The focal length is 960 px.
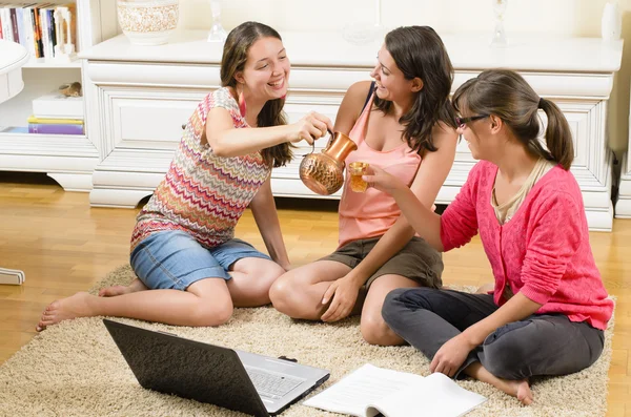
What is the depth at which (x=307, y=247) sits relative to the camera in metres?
3.17

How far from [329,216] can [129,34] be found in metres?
1.04

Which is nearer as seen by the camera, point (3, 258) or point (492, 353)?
point (492, 353)

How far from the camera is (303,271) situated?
2.49 meters

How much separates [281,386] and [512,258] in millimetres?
587

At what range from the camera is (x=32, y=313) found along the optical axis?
2.62 metres

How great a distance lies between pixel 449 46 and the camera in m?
3.59

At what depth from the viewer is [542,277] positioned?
6.67ft

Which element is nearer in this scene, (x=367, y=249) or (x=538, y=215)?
(x=538, y=215)

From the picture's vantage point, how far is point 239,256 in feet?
8.66

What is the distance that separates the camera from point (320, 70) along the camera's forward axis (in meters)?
3.38

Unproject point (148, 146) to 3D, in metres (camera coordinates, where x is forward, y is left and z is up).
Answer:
(3.63, 0.63, 0.23)

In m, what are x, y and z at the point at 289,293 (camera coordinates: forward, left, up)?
(2.46, 0.07, -0.22)

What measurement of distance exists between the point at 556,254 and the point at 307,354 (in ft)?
2.13

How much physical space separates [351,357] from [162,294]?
1.76 feet

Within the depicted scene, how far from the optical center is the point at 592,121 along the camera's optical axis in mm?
3266

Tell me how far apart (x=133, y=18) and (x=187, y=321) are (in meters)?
1.60

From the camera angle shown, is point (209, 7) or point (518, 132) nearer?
point (518, 132)

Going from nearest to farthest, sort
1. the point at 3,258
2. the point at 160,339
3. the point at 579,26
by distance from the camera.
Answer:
the point at 160,339, the point at 3,258, the point at 579,26

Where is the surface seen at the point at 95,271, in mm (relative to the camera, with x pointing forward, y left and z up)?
(2939, 676, -194)

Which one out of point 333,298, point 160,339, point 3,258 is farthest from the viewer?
point 3,258

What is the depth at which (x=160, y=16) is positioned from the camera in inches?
144

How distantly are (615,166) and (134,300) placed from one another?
6.93ft
